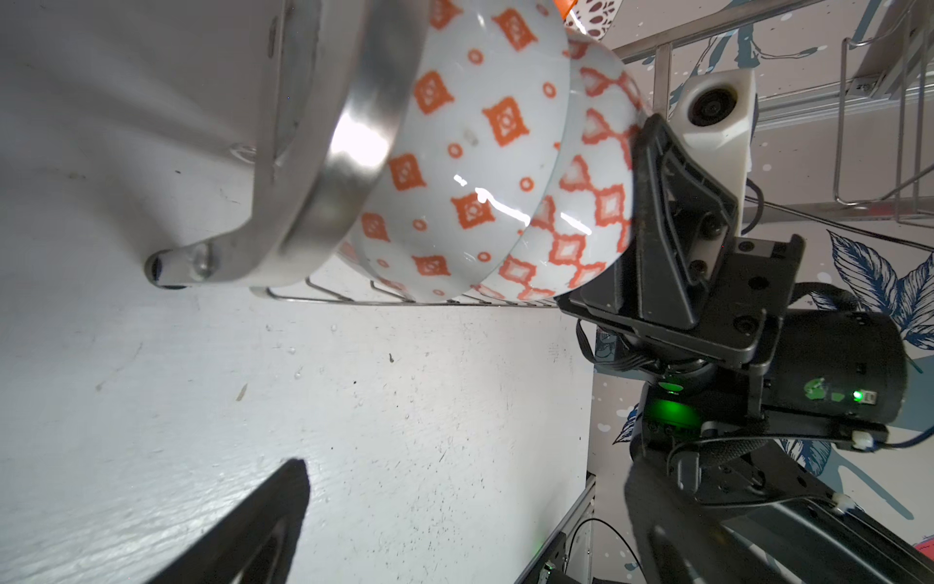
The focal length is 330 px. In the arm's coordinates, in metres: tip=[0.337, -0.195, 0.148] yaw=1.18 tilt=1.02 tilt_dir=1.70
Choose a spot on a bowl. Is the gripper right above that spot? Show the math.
Bowl: pixel (575, 240)
Spot straight below the gripper: (251, 385)
Offset right in the picture: about 0.045 m
Offset up in the picture: about 0.065 m
Picture right, in the arm's axes = (cos(yaw), sin(yaw)) = (cos(1.18), sin(1.18)) = (0.381, 0.925)
Picture up, in the arm's axes = (-sin(yaw), cos(yaw)) = (-0.925, 0.381)
Move = offset right * picture right + offset up * picture up = 0.045 * (0.381, 0.925) + 0.065 * (-0.925, 0.381) = (-0.043, 0.066) m
Target = tip + move = (0.337, -0.195) + (-0.043, 0.066) = (0.294, -0.129) m
Length of the move = sqrt((-0.043)^2 + 0.066^2) = 0.079 m
Lined up (within 0.02 m)? 0.079 >= 0.02, so no
